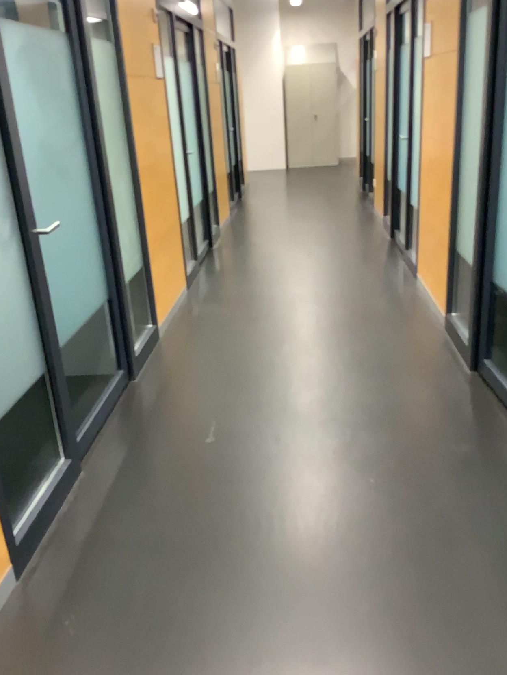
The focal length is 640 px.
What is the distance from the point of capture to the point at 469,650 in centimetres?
172

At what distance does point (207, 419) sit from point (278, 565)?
107 centimetres

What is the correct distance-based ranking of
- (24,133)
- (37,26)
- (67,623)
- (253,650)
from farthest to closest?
(37,26) → (24,133) → (67,623) → (253,650)

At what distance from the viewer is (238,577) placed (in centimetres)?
204

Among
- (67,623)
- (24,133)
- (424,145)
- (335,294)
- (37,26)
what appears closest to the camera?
(67,623)

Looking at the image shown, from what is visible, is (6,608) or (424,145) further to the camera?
(424,145)

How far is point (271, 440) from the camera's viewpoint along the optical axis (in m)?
2.83

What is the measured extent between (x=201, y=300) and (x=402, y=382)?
197 centimetres

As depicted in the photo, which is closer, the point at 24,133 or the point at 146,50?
the point at 24,133

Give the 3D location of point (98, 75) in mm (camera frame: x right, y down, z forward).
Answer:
(-851, -1437, 3474)

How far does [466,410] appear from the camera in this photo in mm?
3004

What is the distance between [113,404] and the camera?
10.6ft

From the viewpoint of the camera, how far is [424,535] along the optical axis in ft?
7.14

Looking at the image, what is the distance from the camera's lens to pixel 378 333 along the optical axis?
155 inches

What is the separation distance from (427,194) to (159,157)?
175cm

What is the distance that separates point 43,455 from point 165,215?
2.02m

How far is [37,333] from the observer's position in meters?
2.38

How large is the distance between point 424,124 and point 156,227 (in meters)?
1.85

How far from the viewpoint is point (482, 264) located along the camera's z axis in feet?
10.4

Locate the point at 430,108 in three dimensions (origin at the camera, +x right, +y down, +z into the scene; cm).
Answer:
(109, -141, 391)

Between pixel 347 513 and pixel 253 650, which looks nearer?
pixel 253 650

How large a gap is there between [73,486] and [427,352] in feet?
6.86

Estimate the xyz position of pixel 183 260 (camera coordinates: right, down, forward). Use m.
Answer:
(-0.55, -0.60, 4.97)
